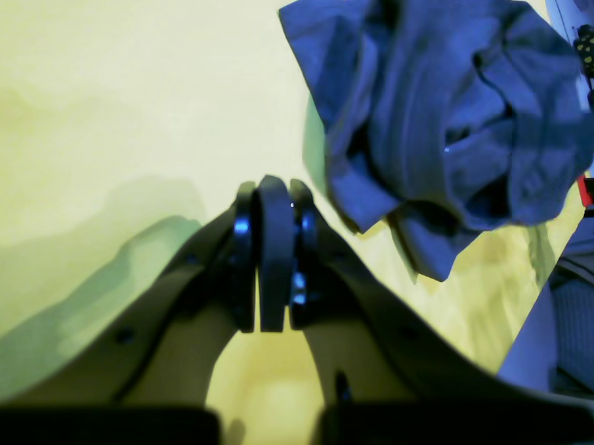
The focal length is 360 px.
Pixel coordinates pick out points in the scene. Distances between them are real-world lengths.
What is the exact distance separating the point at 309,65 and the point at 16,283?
0.182m

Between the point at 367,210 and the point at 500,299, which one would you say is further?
the point at 500,299

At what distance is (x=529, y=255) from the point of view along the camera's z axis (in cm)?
42.0

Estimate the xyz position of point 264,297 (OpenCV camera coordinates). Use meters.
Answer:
(-0.009, 0.020, 0.096)

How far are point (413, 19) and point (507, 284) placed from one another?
27.2 centimetres

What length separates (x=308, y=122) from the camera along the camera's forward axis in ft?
0.679

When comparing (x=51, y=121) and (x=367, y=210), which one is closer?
(x=51, y=121)

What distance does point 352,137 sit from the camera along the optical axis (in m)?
0.221

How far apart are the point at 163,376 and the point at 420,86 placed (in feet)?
0.712

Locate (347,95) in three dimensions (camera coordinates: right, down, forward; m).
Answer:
(0.030, -0.077, 0.219)

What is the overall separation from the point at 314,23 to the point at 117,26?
0.116 meters

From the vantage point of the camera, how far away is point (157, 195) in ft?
0.484

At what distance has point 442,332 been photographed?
279mm

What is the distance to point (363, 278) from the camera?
0.081m

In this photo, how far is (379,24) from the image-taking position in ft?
0.780

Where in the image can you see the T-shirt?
(450, 119)

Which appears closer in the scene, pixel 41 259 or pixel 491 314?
pixel 41 259

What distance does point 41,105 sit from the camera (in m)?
0.123
